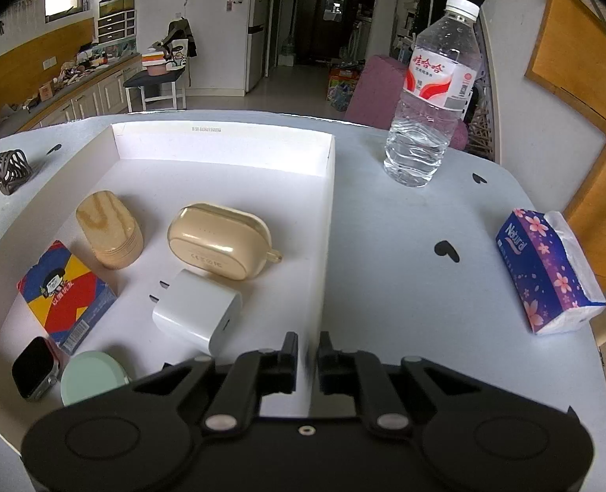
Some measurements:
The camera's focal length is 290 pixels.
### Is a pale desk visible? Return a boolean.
True

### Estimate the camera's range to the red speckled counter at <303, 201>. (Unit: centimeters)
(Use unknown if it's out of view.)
unknown

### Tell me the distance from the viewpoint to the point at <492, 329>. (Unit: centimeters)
19.6 cm.

